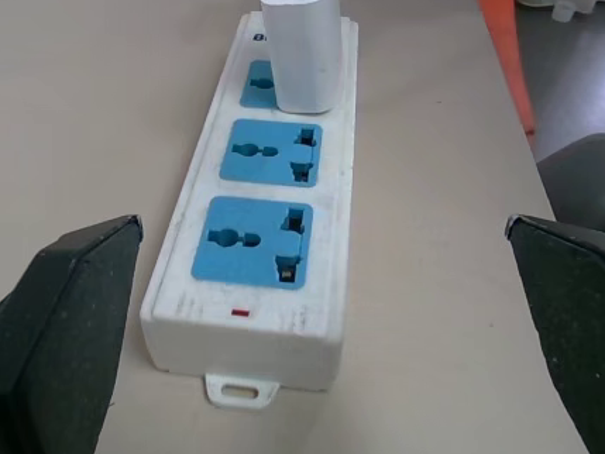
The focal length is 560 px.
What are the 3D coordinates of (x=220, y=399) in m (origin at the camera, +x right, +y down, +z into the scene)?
(-0.024, 0.051, 0.166)

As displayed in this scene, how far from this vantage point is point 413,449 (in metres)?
0.161

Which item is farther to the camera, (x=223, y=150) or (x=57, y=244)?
(x=223, y=150)

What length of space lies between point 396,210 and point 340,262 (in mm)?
61

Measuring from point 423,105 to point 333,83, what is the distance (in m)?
0.074

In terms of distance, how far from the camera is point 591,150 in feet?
1.331

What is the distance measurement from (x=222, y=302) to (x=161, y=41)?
0.172m

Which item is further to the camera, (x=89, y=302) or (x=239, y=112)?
(x=239, y=112)

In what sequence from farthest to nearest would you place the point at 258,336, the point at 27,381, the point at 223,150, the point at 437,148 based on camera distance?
the point at 437,148, the point at 223,150, the point at 258,336, the point at 27,381

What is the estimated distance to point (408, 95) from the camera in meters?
0.257

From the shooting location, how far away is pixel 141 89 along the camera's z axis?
9.84 inches

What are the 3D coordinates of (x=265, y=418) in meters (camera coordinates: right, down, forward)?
(-0.011, 0.056, 0.165)

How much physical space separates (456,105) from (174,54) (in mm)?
137

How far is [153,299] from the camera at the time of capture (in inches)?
6.06

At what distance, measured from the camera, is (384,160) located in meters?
0.232

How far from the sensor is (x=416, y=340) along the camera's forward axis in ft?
0.595

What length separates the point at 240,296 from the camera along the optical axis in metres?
0.155

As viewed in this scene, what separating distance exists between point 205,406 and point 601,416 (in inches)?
4.49

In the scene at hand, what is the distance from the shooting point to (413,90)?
0.259m

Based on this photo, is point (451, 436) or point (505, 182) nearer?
point (451, 436)

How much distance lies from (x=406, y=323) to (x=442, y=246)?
0.117ft

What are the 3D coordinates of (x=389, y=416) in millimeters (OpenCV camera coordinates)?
(25, 55, 166)

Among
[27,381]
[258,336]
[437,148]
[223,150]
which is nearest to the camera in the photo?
[27,381]
